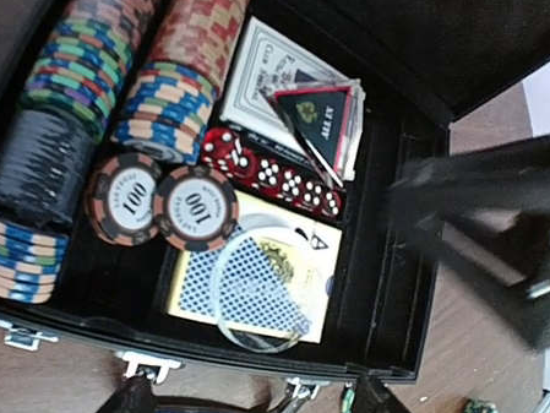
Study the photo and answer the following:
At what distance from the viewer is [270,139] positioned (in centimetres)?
21.4

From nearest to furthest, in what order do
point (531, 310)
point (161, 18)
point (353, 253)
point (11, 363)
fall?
1. point (531, 310)
2. point (11, 363)
3. point (161, 18)
4. point (353, 253)

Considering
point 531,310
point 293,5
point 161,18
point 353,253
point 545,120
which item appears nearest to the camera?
point 531,310

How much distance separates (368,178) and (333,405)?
0.160 m

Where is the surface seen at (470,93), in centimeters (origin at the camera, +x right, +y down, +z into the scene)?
(16.1, -9.0, 30.3)

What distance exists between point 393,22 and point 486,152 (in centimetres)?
13.3

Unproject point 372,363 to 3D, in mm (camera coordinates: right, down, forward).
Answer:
(62, 99, 244)

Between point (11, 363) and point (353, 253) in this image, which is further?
point (353, 253)

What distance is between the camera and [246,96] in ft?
0.677

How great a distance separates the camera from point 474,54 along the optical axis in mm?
270

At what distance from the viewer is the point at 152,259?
180 millimetres

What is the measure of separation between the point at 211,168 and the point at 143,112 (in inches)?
1.68

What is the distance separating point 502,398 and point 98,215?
0.518 m

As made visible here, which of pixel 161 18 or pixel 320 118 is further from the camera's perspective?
pixel 320 118

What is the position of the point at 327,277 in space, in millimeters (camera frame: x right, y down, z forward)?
(29, 39, 225)

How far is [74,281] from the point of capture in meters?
0.166

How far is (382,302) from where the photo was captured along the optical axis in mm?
277

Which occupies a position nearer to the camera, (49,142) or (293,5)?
(49,142)

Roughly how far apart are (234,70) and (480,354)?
0.387m

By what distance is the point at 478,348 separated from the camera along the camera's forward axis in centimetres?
39.1

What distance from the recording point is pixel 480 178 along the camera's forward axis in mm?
142

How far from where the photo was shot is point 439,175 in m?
0.163

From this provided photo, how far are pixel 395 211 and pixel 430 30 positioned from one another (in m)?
0.177
